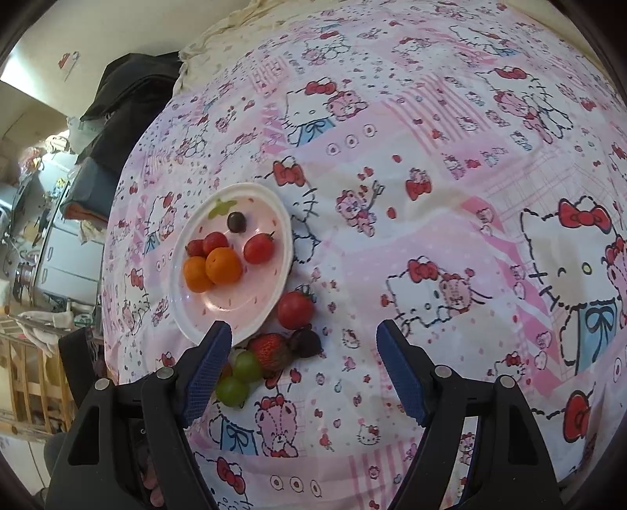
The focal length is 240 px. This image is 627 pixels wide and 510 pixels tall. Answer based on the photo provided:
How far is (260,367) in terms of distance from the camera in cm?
20.4

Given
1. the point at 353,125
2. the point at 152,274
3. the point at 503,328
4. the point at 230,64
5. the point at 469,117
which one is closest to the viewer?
the point at 503,328

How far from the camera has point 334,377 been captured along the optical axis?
18.0 centimetres

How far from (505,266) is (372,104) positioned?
0.21m

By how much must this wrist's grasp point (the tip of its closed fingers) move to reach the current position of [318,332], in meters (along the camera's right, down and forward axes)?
(0.012, 0.025, 0.072)

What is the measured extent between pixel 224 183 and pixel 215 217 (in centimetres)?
5.1

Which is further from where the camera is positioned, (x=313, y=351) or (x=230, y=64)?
(x=230, y=64)

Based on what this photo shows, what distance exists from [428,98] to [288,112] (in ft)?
0.64

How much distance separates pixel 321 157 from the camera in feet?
0.79

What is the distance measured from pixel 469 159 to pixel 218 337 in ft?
0.73

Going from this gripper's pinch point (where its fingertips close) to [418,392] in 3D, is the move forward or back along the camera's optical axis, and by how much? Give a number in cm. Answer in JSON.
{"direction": "back", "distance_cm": 6.4}

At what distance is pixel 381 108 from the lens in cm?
21.6

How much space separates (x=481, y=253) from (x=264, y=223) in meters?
0.22

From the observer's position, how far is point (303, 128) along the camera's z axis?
0.27 m

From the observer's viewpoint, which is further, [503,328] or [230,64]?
[230,64]

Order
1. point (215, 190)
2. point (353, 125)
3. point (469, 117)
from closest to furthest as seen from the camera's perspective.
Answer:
1. point (469, 117)
2. point (353, 125)
3. point (215, 190)

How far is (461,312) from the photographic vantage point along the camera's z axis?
138 mm

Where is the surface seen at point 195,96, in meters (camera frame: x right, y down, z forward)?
(-0.337, -0.511, 0.570)

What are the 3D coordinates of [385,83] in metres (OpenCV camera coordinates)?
(0.099, -0.216, 0.224)

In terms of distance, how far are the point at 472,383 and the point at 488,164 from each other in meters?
0.18

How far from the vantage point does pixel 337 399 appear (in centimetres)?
16.9

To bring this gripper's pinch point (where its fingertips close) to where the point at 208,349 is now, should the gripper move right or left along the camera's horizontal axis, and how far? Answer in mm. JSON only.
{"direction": "left", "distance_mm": 40}

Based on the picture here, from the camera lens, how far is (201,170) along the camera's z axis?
36.6 centimetres

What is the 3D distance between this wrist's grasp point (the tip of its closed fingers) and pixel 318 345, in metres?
0.08

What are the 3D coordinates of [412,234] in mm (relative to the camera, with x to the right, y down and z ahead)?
(89, -22, 184)

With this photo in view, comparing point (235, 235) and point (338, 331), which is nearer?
point (338, 331)

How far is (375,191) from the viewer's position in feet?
0.68
